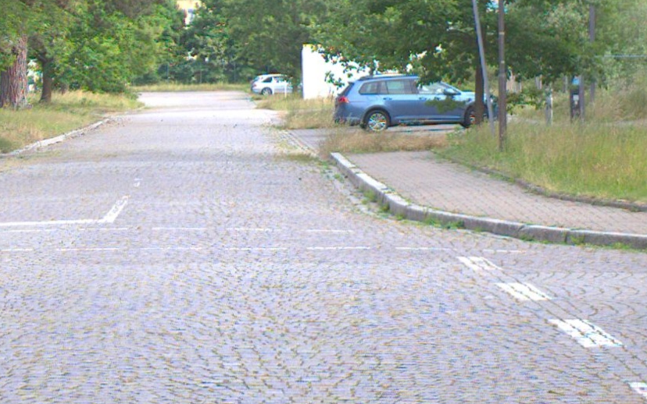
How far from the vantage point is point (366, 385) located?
12.2 m

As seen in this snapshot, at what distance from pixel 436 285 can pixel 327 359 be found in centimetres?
478

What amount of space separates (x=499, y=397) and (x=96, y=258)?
9.20 m

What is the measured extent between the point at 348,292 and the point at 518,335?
3453 mm

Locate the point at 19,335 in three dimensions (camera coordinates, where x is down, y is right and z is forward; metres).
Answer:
(0.72, -1.64, 14.44)

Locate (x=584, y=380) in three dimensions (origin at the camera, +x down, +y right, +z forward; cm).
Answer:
(81, 120, 1243)

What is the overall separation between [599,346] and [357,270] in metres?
5.80

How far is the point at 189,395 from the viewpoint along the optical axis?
468 inches

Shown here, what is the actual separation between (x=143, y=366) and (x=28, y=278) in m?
5.66

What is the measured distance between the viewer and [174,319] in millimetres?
15469

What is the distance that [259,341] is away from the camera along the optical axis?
14276mm

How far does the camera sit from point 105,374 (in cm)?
1273

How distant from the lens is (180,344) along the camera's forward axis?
14.1 metres

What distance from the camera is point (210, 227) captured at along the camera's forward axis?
24867 mm

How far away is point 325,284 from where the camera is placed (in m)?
18.0

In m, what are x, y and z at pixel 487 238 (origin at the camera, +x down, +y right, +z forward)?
(0.32, 1.45, 23.96)

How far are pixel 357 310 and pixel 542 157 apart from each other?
17124mm

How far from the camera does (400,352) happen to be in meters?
13.7
